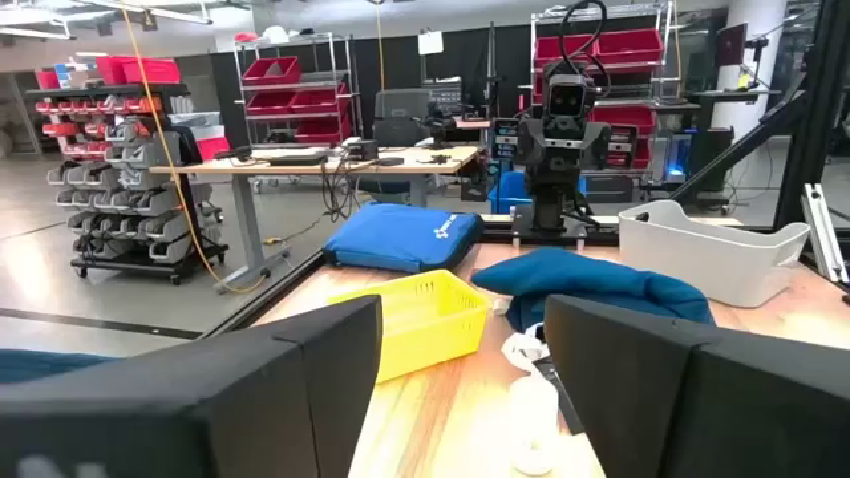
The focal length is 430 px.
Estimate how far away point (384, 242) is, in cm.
65.5
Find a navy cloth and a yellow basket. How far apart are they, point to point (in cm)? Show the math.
Navy cloth: pixel (550, 271), depth ≈ 42.7 cm
Yellow basket: pixel (434, 307), depth ≈ 52.2 cm
Gap across the image ≈ 12.4 cm
Depth gap = 52.2 − 42.7 = 9.5 cm
Total distance = √(gap across the image² + depth gap²) = √(12.4² + 9.5²) = 15.6 cm
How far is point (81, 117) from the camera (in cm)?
268.9
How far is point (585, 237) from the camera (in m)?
0.715
